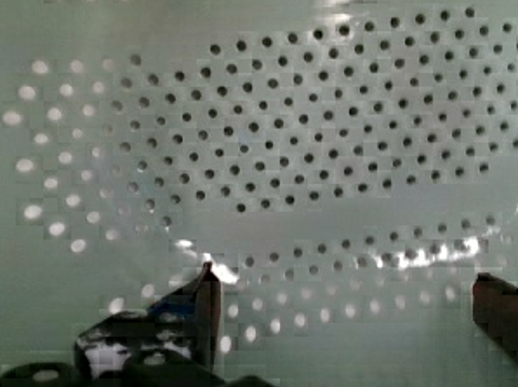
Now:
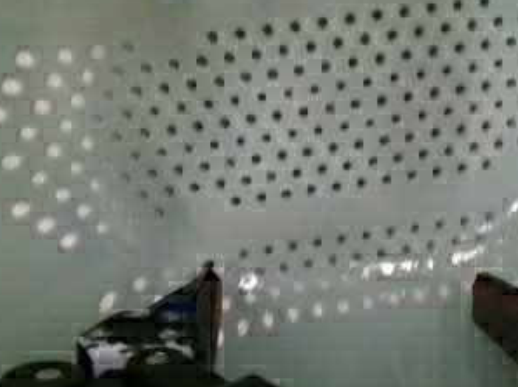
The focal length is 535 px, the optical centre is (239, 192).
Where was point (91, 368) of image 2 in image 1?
on the gripper
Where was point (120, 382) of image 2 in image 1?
on the gripper
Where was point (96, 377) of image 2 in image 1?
on the gripper
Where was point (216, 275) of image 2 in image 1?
moved
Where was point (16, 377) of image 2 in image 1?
on the gripper
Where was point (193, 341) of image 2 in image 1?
on the gripper
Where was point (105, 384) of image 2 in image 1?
on the gripper
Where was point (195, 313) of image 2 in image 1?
on the gripper
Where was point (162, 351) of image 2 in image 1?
on the gripper
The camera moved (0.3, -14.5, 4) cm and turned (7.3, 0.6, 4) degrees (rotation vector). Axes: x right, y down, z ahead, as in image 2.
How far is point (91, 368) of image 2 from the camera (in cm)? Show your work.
In image 1: it moves with the camera, so can't triangulate
Depth ≈ 10.5 cm
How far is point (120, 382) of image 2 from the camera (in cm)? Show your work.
In image 1: it moves with the camera, so can't triangulate
Depth ≈ 10.4 cm
